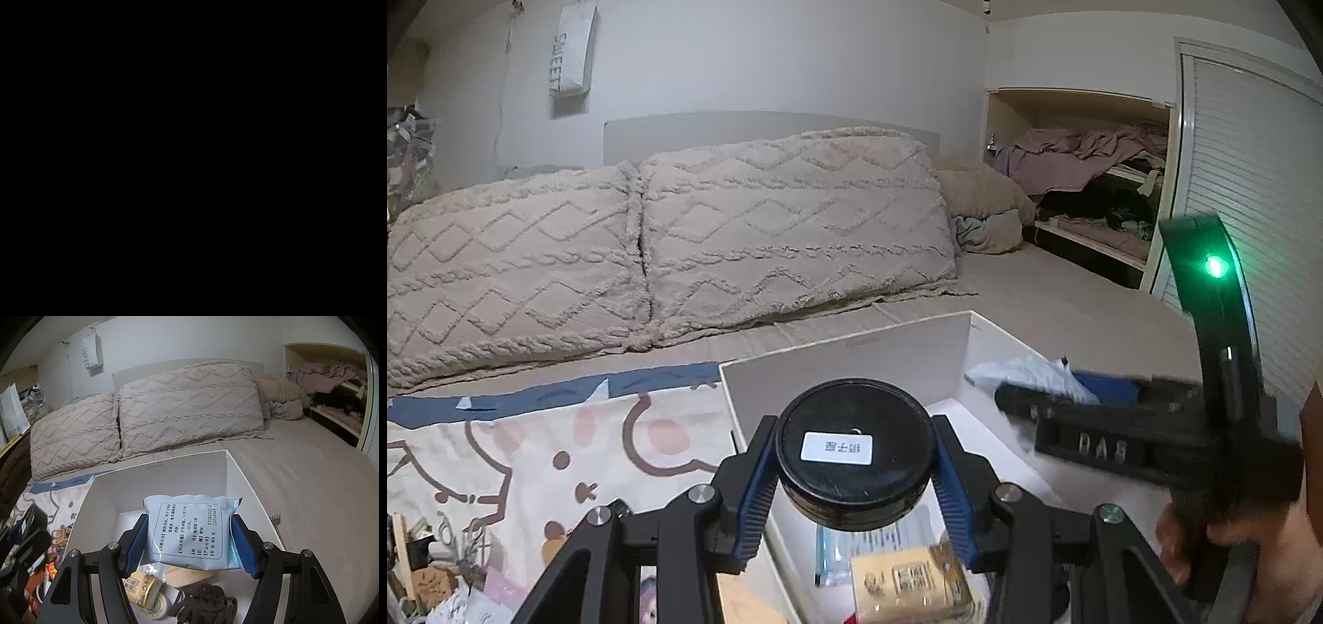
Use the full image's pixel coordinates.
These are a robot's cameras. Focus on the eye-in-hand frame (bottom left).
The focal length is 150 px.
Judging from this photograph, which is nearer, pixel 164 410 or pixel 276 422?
pixel 164 410

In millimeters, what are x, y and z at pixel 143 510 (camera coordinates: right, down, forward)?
(-107, 70, 313)

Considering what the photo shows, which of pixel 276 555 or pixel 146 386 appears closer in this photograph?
pixel 276 555

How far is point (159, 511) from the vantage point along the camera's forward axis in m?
0.11

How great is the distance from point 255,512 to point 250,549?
0.10 meters

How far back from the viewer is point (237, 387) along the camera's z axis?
53.3 centimetres

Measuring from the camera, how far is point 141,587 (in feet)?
0.50

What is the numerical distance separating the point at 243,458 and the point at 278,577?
44.5 centimetres

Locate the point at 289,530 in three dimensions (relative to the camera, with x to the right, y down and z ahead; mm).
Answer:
(204, 106, 238)

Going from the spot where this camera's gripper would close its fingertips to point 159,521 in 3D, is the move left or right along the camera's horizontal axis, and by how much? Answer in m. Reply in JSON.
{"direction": "left", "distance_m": 0.024}

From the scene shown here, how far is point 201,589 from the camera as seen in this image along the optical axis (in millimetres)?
146

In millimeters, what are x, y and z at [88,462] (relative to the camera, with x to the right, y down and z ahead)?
(-446, -74, 520)

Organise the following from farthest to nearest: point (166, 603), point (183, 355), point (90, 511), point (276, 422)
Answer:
point (183, 355), point (276, 422), point (90, 511), point (166, 603)

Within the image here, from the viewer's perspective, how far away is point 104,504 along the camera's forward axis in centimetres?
25.7

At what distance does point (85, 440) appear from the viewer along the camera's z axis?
20.28 inches

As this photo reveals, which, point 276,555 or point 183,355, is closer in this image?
point 276,555

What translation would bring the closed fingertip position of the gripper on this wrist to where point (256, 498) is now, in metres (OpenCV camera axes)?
(0.076, -0.014, 0.029)

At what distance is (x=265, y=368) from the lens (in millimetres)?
797

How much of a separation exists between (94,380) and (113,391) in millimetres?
475

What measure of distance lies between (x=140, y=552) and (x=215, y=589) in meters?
0.12

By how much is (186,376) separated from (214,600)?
0.72m

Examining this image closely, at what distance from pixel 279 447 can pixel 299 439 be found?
16.3 cm

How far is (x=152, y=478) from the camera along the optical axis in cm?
26.4

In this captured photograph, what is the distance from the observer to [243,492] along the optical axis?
201 mm

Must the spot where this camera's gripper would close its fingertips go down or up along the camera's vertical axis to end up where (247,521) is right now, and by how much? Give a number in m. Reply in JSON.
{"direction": "down", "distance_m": 0.026}

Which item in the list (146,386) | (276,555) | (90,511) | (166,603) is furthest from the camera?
(146,386)

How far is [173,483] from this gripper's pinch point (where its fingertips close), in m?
0.15
